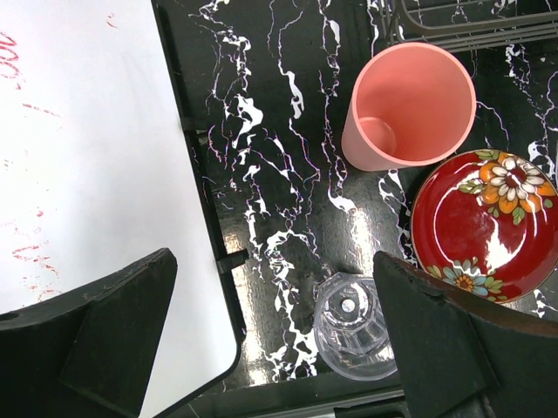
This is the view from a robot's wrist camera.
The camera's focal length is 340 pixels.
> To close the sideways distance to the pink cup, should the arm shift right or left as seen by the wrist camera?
Right
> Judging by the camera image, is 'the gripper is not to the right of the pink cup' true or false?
True
